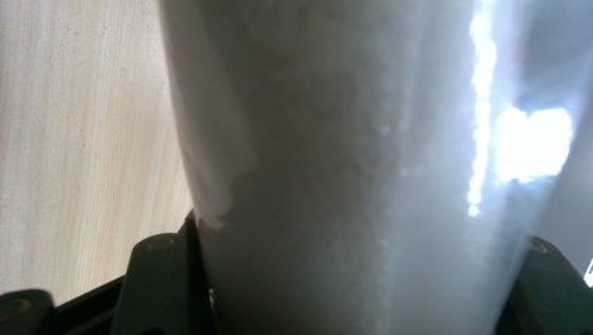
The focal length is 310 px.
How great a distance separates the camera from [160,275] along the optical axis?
0.062m

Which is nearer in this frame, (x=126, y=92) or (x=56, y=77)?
(x=56, y=77)

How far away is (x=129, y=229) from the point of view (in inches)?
8.92

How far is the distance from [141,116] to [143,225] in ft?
0.295

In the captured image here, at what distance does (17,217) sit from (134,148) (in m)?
0.074

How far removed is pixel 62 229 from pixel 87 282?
53mm

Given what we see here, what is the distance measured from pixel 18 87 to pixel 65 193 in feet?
0.204

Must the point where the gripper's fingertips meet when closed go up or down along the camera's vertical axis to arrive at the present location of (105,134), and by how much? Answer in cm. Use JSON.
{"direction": "up", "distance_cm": 2.6}

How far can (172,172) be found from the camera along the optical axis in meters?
0.254

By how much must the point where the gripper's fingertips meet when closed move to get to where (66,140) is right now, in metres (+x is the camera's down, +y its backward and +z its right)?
(-0.021, -0.048, -0.131)

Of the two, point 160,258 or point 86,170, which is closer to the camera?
point 160,258

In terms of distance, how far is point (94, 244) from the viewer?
0.658 ft

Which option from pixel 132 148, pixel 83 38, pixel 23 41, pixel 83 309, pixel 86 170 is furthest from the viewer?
pixel 132 148

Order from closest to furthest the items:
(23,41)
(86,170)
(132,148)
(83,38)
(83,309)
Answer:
(83,309) < (23,41) < (83,38) < (86,170) < (132,148)

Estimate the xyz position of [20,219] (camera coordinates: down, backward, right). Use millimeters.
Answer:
(26, -152, -139)

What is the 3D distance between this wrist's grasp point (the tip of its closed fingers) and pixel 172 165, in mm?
178

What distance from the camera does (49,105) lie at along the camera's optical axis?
14.7 cm

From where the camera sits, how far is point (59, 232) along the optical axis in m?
0.173

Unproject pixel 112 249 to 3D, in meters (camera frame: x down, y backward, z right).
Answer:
(0.059, -0.217, -0.132)

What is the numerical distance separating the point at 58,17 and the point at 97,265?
0.156 metres

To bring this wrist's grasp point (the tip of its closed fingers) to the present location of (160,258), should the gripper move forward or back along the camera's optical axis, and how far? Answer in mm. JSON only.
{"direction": "back", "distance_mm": 45}

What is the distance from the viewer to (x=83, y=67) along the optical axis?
15.6cm

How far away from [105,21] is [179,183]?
0.141 meters

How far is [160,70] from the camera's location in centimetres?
20.5

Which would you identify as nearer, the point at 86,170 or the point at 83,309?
the point at 83,309

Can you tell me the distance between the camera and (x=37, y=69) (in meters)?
0.137

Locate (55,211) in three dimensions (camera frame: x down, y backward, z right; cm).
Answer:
(2.5, -16.7, -13.3)
